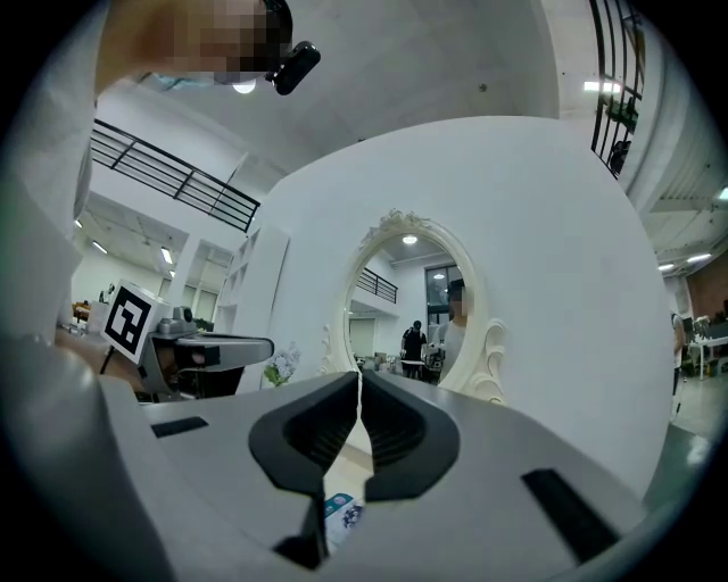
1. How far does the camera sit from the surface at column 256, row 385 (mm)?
981 mm
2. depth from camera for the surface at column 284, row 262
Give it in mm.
1185 mm
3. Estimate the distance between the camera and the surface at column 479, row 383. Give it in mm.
324 mm
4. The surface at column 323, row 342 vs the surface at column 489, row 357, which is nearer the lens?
the surface at column 489, row 357
